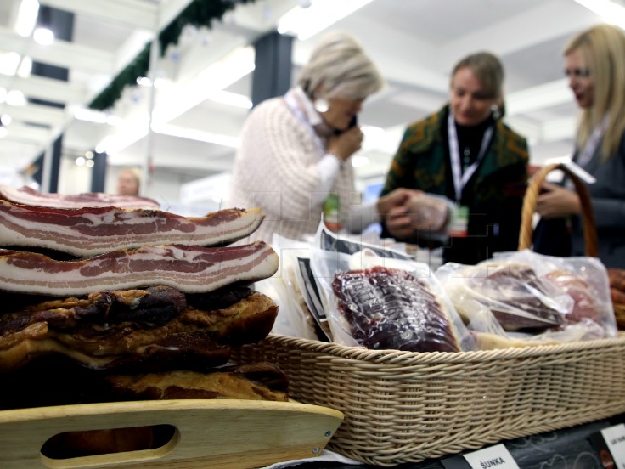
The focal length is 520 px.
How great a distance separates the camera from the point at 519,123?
8521 millimetres

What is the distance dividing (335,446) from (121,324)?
36cm

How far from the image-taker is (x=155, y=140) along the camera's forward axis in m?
11.7

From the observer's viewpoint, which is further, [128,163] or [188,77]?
[128,163]

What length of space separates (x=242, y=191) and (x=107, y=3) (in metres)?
2.06

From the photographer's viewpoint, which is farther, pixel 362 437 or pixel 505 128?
pixel 505 128

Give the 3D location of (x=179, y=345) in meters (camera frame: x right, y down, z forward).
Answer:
(-0.15, 0.12, 0.59)

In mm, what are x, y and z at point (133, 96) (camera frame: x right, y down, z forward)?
(-1591, -1228, 4632)

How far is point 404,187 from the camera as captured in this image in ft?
7.57

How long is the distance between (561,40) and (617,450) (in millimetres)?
6161

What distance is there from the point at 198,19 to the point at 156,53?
1.38 ft

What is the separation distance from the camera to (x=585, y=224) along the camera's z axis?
1.57 meters

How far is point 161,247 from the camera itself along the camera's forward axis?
621mm

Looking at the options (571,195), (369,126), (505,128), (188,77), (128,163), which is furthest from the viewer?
(128,163)

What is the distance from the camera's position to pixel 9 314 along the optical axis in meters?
0.54

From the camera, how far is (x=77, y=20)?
6.47 meters

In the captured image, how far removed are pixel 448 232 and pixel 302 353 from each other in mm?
1054

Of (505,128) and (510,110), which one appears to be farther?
(510,110)

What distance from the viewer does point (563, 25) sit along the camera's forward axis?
5449 mm

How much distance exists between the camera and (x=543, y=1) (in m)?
5.39

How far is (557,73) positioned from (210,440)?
7.88 m

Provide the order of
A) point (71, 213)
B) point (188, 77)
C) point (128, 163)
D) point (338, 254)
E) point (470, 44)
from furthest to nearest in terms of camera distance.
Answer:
point (128, 163) → point (470, 44) → point (188, 77) → point (338, 254) → point (71, 213)

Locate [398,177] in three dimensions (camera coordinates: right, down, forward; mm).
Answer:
(373, -249, 2273)
